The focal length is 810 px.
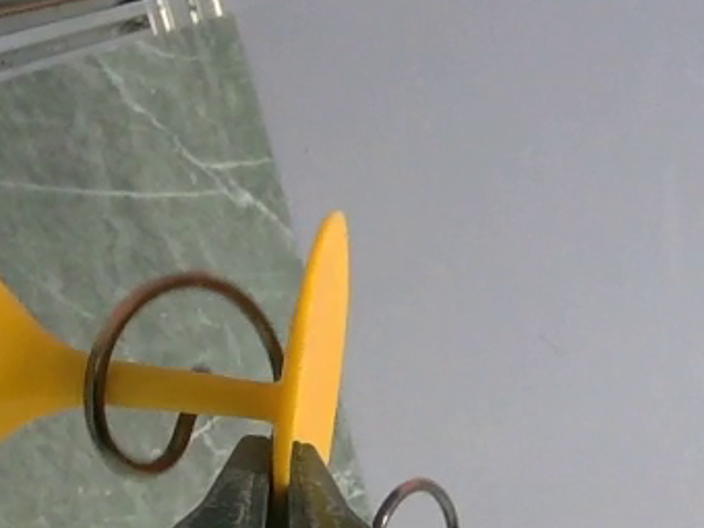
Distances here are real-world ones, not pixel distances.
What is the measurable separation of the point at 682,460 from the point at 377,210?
0.280 metres

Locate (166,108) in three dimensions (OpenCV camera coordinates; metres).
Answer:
(-0.133, -0.110, 0.584)

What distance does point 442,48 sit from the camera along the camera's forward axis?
1.800 ft

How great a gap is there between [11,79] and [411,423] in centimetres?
41.8

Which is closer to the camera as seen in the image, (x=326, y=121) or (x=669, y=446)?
(x=669, y=446)

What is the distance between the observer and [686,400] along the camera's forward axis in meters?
0.538

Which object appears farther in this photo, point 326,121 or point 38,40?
point 326,121

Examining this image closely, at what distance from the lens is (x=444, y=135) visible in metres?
0.573

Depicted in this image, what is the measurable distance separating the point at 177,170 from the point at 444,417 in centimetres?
29.5

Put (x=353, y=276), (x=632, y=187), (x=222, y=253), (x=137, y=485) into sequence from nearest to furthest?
(x=632, y=187) < (x=137, y=485) < (x=222, y=253) < (x=353, y=276)

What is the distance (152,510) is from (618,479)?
1.120 ft

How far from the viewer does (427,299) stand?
2.093ft

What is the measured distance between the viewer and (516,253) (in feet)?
1.885

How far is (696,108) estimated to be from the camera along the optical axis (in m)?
0.469

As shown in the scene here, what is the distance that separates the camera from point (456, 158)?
1.883ft

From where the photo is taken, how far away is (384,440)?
2.403ft

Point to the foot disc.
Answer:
(321, 319)

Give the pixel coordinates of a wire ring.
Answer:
[187,282]

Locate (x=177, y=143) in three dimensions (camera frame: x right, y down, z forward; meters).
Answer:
(-0.127, -0.086, 0.591)
